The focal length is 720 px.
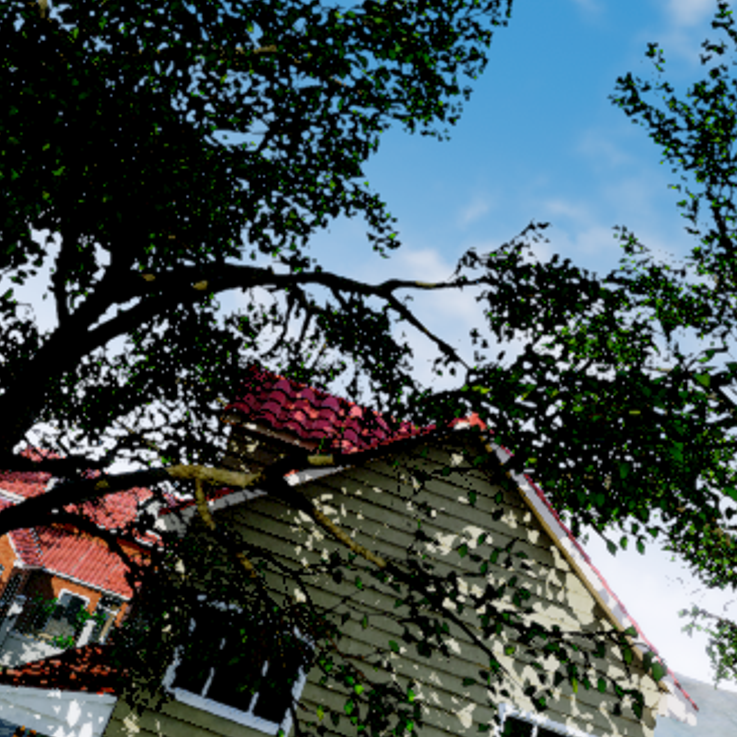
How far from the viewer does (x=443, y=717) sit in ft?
39.8

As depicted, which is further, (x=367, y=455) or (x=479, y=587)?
(x=479, y=587)

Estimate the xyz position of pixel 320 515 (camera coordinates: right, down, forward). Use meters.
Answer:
(-0.40, 1.17, 6.42)

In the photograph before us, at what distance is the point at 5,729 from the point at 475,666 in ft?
61.2

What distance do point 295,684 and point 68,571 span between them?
124 feet

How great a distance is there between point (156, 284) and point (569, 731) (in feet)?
30.6

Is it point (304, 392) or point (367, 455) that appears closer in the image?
point (367, 455)

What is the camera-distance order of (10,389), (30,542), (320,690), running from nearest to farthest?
(10,389) → (320,690) → (30,542)

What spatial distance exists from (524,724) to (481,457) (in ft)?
29.0

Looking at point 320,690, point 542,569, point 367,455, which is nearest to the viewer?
point 367,455

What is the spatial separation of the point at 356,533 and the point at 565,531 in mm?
3685

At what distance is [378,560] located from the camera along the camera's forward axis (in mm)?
6219

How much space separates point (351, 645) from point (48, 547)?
39.8 meters

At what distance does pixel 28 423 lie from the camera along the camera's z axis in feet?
30.9

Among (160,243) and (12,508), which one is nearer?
(12,508)

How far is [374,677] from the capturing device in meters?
12.2

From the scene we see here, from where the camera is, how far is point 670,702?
12.4 metres

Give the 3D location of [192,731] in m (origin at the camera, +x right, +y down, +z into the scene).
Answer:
(-2.54, 5.09, 11.67)

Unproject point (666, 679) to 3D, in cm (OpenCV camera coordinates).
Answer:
(477, 478, 1243)

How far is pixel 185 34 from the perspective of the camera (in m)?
5.40

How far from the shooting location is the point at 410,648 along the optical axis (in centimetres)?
1232

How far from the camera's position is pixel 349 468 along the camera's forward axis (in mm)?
12866
